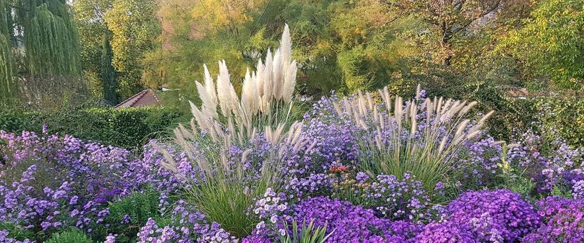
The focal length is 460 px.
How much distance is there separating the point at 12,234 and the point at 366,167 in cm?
318

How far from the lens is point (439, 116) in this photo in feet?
16.1

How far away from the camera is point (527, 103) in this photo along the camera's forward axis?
30.6 feet

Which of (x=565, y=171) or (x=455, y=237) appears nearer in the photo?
(x=455, y=237)

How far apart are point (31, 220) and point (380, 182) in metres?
3.11

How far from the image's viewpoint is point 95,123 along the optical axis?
8.76m

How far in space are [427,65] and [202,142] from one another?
25.9 feet

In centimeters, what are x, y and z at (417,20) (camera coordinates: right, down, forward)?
(341, -273, 1252)

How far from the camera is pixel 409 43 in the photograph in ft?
41.0

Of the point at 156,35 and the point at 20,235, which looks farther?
the point at 156,35

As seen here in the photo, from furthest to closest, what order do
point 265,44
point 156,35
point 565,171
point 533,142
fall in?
point 156,35
point 265,44
point 533,142
point 565,171

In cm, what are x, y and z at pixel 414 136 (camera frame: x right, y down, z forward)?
(122, 15, 463)

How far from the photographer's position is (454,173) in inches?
189

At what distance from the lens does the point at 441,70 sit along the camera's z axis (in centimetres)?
1038

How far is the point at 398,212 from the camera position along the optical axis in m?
4.02

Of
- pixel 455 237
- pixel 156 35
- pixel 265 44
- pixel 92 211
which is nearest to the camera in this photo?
pixel 455 237

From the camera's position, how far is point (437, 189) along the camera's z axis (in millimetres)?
4408

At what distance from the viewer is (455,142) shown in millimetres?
4490

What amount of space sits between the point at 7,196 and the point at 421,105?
14.6 ft

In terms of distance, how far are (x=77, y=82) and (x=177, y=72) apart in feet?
17.5

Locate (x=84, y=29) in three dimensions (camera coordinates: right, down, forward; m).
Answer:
(-13.28, -5.89, 29.20)

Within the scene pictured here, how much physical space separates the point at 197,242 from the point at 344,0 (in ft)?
26.6

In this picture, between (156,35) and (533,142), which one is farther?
(156,35)
